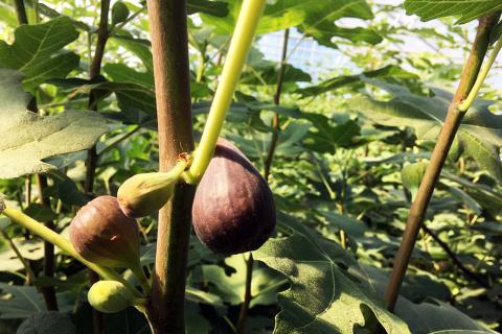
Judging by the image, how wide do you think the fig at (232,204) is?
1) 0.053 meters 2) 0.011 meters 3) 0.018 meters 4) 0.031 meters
1)
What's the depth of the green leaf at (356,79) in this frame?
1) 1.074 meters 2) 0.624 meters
1)
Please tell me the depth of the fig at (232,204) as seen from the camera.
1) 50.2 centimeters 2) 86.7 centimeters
1)
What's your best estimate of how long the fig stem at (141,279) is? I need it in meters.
0.022 meters
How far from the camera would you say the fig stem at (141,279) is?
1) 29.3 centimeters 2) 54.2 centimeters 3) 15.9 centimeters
2)
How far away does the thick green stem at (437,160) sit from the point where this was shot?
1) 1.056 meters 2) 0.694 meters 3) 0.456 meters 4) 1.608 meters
2)
